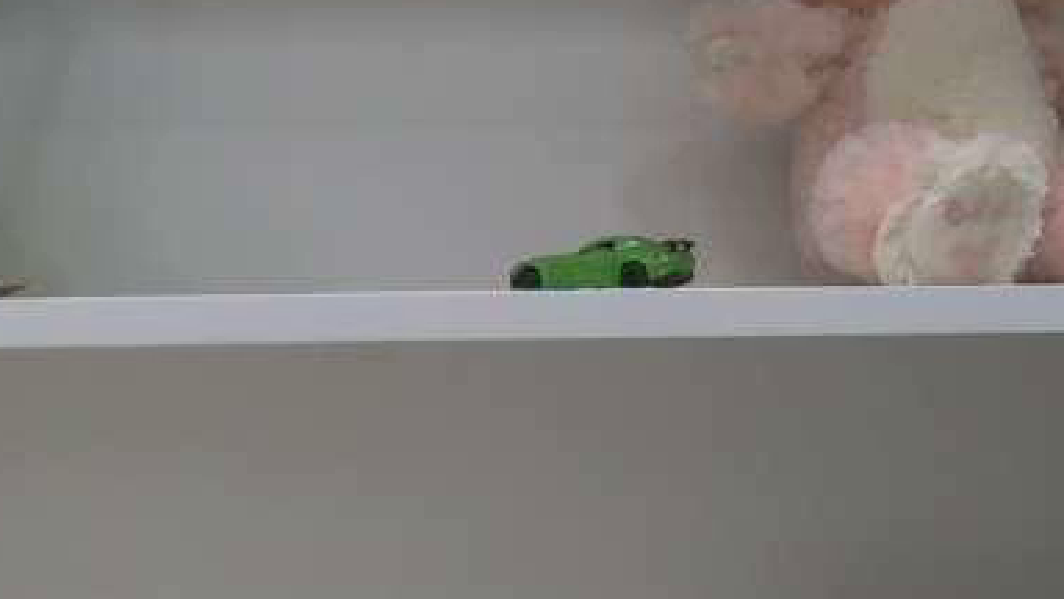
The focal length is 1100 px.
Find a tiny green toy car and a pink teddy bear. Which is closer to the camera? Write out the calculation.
Tiny green toy car: pixel (616, 262), depth ~ 46.0 cm
Pink teddy bear: pixel (910, 34), depth ~ 52.6 cm
Depths: 46.0 < 52.6
Closer to the camera: tiny green toy car
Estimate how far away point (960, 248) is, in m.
0.437
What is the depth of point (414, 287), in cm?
63.5
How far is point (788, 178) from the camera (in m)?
0.637
